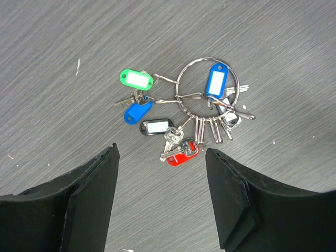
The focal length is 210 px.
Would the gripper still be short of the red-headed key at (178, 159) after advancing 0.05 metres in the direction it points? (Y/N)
Y
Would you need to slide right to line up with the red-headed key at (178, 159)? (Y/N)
Y
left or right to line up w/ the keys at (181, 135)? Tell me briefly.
For the keys at (181, 135), it's right.
